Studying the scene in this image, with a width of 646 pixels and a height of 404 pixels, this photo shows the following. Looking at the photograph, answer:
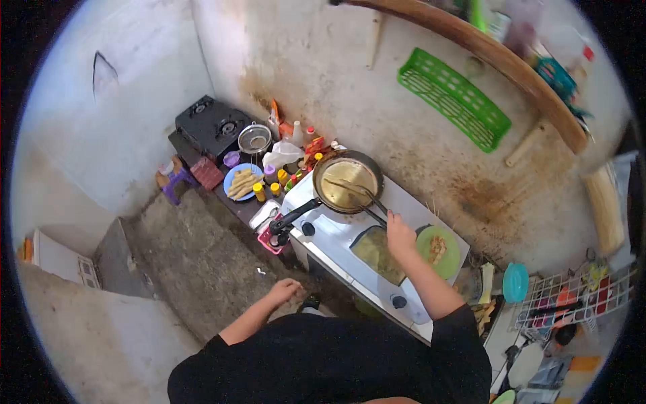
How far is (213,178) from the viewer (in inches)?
41.78

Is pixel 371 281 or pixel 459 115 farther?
pixel 371 281

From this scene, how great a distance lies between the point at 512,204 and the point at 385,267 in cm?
51.5

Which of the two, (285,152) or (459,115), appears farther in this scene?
(285,152)

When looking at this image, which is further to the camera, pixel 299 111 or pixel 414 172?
pixel 299 111

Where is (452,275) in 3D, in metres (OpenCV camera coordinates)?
(0.458, 0.251, 0.628)

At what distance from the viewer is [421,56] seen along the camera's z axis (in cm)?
38.8

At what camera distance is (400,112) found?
1.930ft

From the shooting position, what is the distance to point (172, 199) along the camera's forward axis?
1482mm

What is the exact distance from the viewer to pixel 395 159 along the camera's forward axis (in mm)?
762

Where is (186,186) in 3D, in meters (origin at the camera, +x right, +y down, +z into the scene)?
(-1.225, -0.184, 1.480)

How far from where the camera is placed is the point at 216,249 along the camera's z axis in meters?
1.366

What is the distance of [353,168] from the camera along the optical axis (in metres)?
0.785

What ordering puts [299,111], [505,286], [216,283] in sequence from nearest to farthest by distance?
[505,286] → [299,111] → [216,283]

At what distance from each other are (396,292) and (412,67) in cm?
69.9

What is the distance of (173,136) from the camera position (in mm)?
1302

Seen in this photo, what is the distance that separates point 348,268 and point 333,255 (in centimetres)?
7.3

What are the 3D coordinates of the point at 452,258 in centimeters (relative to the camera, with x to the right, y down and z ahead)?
(46.0, 18.7, 64.3)

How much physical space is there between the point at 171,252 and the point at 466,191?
193.5 centimetres

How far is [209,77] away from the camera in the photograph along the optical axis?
48.17 inches

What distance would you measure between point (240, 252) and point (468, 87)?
1541mm

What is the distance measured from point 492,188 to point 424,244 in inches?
12.61

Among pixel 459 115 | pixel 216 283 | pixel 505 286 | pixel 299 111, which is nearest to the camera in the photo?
pixel 459 115
